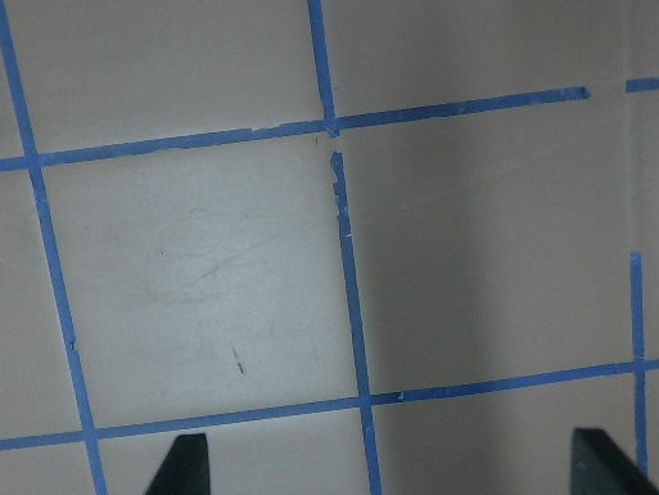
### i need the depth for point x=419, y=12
453 millimetres.

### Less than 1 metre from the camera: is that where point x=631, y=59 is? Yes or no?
Yes.

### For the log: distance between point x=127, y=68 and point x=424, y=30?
232 millimetres.

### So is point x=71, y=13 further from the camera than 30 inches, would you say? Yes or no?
No.

